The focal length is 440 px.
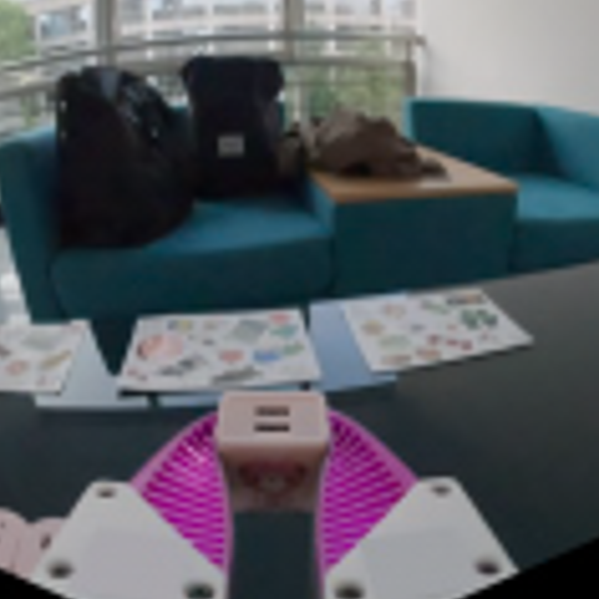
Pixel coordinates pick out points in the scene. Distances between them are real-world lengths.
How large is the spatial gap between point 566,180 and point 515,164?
0.226m

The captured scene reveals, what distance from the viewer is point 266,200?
116.7cm

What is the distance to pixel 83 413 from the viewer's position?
0.390m

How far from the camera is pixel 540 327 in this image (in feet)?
1.688

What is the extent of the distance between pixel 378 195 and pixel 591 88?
3.877 ft

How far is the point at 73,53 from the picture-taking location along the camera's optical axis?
228.8 centimetres

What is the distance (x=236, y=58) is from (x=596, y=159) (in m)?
1.255

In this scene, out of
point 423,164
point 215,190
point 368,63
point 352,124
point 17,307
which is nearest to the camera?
point 352,124

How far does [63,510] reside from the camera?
0.932ft

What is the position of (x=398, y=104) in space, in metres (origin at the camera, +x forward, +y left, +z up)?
(2.770, -0.699, 1.307)

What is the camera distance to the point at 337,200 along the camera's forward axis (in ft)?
2.853

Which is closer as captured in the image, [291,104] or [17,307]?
[17,307]

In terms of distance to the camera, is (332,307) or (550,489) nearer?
(550,489)

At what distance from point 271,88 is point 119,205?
2.135 feet

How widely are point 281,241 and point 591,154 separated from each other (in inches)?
46.10

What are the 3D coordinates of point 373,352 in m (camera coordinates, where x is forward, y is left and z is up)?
(0.491, -0.082, -0.061)

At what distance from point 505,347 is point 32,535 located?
1.637 ft

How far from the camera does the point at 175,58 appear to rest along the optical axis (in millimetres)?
2465

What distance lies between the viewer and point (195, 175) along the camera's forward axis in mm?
1177

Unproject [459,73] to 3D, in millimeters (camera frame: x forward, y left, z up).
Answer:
(2173, -940, 1243)

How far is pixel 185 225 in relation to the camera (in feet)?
3.272

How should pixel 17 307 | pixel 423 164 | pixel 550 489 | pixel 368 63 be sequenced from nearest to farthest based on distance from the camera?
pixel 550 489
pixel 423 164
pixel 17 307
pixel 368 63

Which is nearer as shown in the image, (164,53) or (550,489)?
(550,489)
